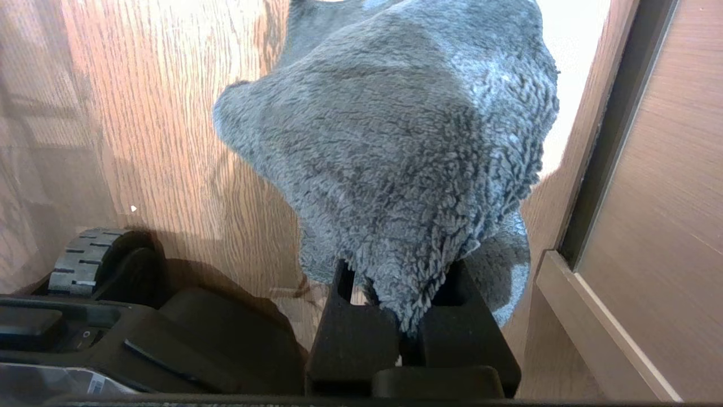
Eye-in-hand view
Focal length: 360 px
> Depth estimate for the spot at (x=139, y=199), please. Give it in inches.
19.6 inches.
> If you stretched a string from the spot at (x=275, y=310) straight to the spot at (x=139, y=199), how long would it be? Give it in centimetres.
25.6 centimetres.
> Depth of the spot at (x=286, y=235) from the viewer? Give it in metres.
0.518 metres.
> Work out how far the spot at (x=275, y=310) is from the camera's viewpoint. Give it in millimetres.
574 millimetres.
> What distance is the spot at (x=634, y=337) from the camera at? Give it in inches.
13.6 inches.
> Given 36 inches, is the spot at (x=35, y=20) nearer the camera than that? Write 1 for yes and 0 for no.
1
